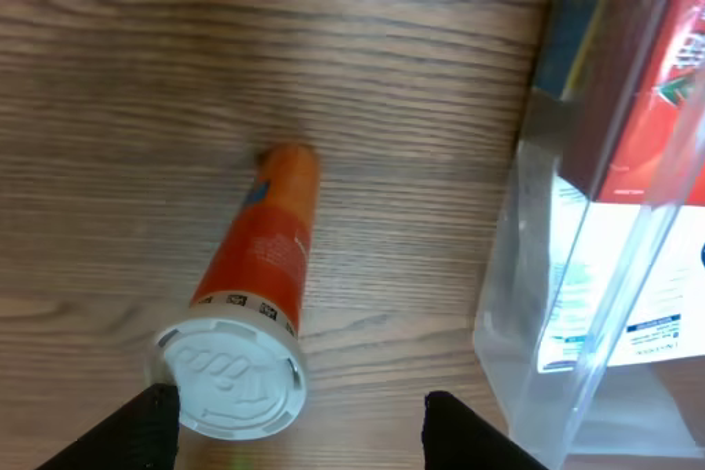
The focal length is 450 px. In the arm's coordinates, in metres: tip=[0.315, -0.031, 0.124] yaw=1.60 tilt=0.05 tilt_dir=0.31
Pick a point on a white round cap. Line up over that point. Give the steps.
White round cap: pixel (232, 353)
Spot straight below the gripper: (295, 406)
Offset right in the image ≈ -0.012 m
Offset up in the image ≈ 0.014 m
Image right, in the arm's axes = (cos(yaw), sin(yaw)) = (cos(1.60), sin(1.60)) = (-0.029, 1.000)
Image up, in the arm's axes = (-sin(yaw), cos(yaw)) = (-1.000, -0.029)
Move = offset right · image right + offset up · image up = -0.012 · (-0.029, 1.000) + 0.014 · (-1.000, -0.029) = (-0.014, -0.012) m
New position = tip + move = (0.315, -0.031) + (-0.014, -0.012) = (0.301, -0.043) m
Distance to move = √((-0.014)² + (-0.012)²) = 0.018 m
Lined up before moving (within 0.02 m)? 0.018 < 0.02, so yes
